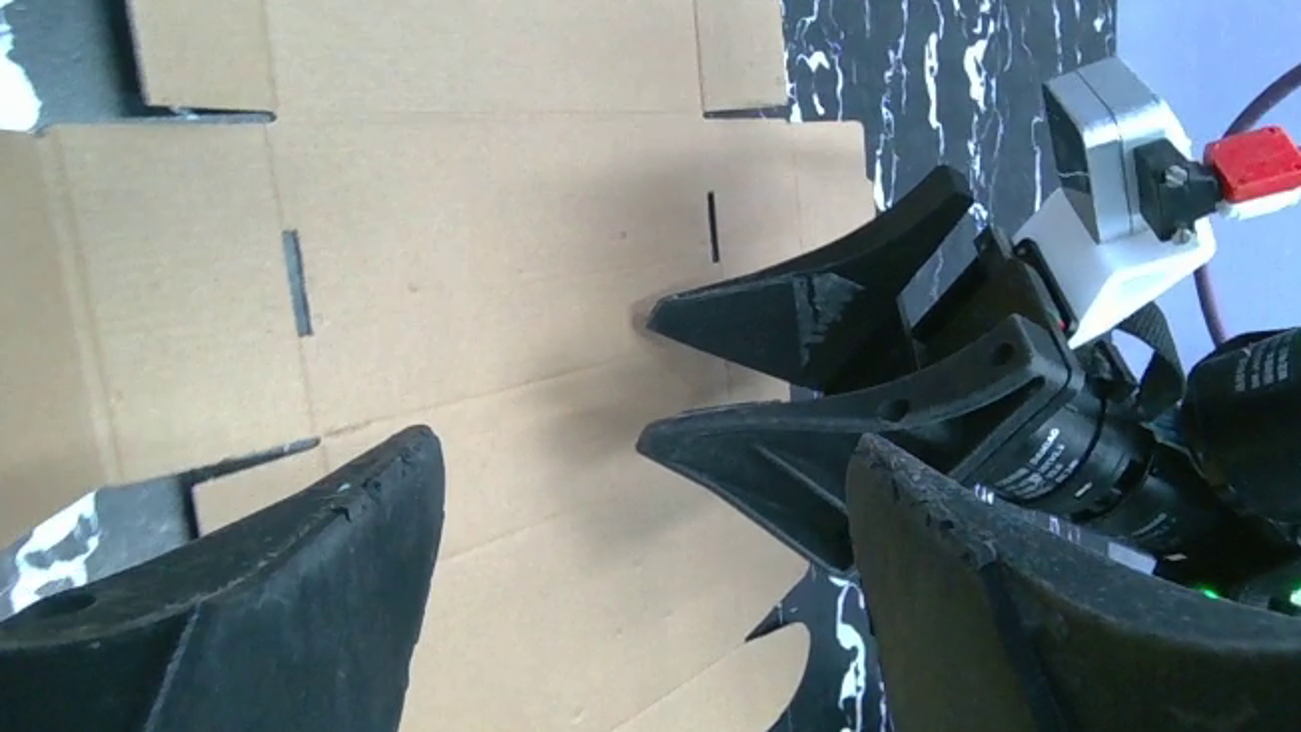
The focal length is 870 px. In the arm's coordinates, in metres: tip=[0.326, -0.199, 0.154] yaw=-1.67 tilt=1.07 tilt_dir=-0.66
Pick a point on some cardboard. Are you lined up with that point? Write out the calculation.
Cardboard: at (196, 294)
Where the gripper would land if lowered straight down: (305, 389)
Gap right in the image ≈ -0.029 m
Gap up in the image ≈ 0.026 m
Image right, in the arm's axes = (cos(yaw), sin(yaw)) = (cos(-1.67), sin(-1.67)) = (-0.099, -0.995)
Image up, in the arm's axes = (-sin(yaw), cos(yaw)) = (0.995, -0.099)
Move = gap right × image right + gap up × image up = -0.029 × (-0.099, -0.995) + 0.026 × (0.995, -0.099) = (0.029, 0.026) m
Target = tip + move = (0.326, -0.199) + (0.029, 0.026) = (0.355, -0.173) m
Distance to move = √(0.029² + 0.026²) = 0.039 m
Lined up (within 0.02 m)? 0.039 ≥ 0.02, so no
